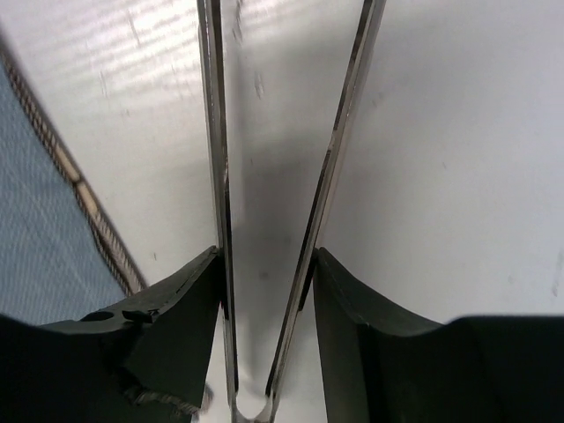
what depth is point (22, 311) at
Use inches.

6.7 in

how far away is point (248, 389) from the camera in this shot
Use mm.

199 mm

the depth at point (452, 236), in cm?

15.7 cm

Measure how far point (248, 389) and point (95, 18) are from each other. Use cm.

19.3 cm

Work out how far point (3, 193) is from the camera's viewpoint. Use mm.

142 mm

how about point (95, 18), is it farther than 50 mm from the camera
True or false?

True

